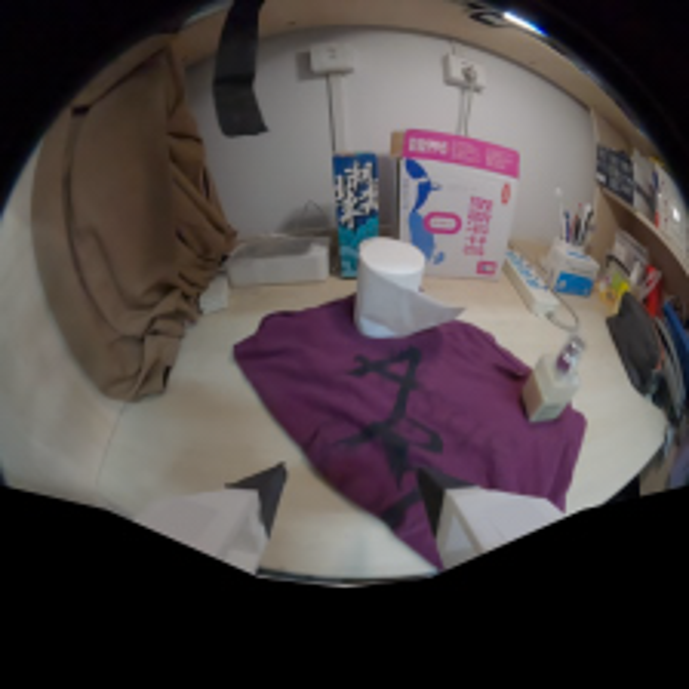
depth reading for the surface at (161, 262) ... 12.0 inches
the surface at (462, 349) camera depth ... 13.2 inches
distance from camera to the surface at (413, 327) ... 13.0 inches
